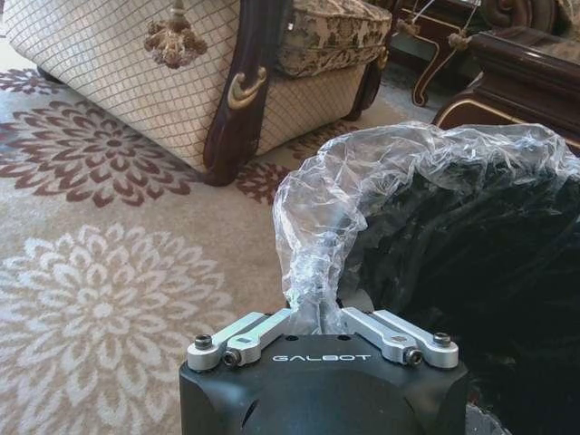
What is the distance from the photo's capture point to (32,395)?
1.587ft

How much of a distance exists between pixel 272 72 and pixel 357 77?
0.557 m

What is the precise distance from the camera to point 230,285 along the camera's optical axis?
70.5 centimetres

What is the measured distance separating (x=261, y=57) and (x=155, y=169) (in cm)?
39.8

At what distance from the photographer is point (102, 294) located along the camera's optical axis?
0.624 meters

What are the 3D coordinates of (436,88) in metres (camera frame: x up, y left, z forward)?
(0.827, -0.892, 2.188)

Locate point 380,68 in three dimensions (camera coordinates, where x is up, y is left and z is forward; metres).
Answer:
(0.601, -0.345, 1.387)

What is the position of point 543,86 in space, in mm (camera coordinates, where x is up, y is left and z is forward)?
(212, -392, 552)

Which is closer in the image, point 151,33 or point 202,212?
point 151,33

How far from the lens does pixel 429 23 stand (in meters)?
1.706

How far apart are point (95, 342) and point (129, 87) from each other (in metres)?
0.624

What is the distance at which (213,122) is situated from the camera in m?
0.803

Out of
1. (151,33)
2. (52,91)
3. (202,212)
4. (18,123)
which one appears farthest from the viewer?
(52,91)

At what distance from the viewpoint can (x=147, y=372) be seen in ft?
1.778

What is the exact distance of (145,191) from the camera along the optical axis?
860 millimetres

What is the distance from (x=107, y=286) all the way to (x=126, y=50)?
1.913 feet

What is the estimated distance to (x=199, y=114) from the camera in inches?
31.34

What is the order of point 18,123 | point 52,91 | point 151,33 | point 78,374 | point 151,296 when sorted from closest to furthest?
point 78,374 → point 151,33 → point 151,296 → point 18,123 → point 52,91

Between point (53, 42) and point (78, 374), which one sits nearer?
point (78, 374)

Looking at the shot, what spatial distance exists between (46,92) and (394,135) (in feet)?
4.174

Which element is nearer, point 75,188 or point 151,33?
point 151,33

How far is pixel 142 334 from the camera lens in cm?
58.5

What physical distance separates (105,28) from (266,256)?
69.5 centimetres
